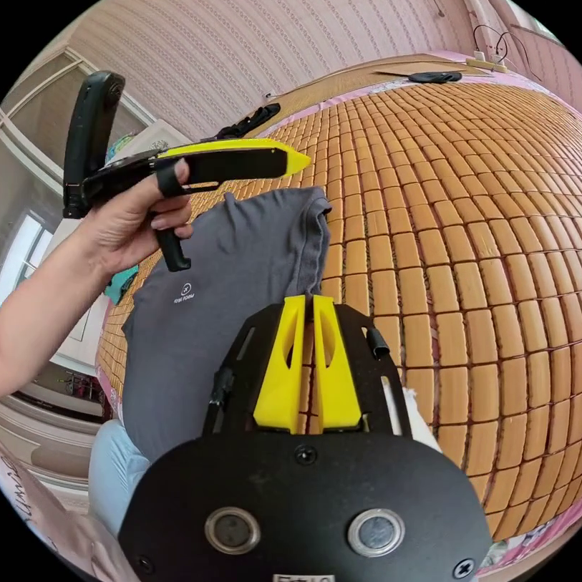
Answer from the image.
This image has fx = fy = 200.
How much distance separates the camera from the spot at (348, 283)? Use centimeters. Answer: I'd say 16.7 centimeters.
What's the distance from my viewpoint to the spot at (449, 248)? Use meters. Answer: The depth is 0.132 meters.
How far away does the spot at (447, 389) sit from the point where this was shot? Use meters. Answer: Depth: 0.096 meters.
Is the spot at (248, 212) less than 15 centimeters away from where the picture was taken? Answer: No
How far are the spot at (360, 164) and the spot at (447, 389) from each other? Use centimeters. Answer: 27.3 centimeters or so.
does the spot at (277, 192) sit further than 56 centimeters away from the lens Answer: No
